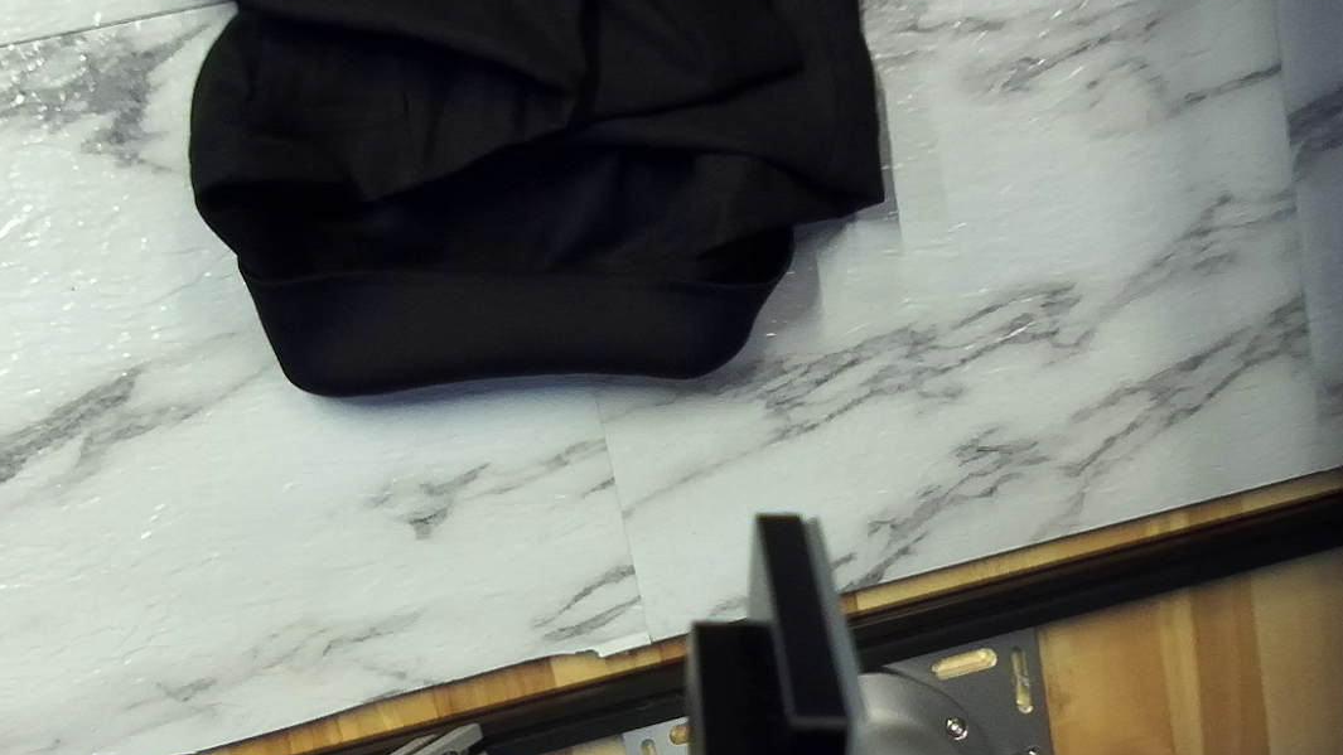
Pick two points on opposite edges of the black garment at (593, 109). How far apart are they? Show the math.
True size ≈ 25.1 cm
Edge pixels: (193, 132), (873, 94)
Size in the image = √((873 − 193)² + (132 − 94)²) = 681 px
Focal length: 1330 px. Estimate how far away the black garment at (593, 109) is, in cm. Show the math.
Distance = focal length × true size / size in the image = 1330 × 25.1 / 681 = 49.0 cm
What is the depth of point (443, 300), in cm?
48.9
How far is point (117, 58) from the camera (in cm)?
48.0
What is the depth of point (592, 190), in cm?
50.0
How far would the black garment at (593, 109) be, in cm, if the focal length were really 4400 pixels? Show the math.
Distance = focal length × true size / size in the image = 4400 × 25.1 / 681 = 162.2 cm
